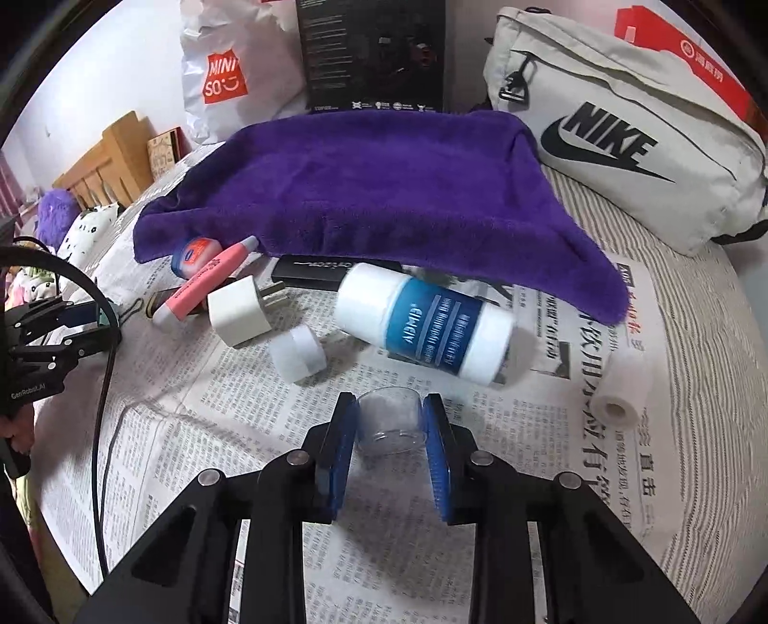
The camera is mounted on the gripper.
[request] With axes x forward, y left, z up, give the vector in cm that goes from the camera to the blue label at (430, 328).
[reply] 11.7, -1.6, -0.1
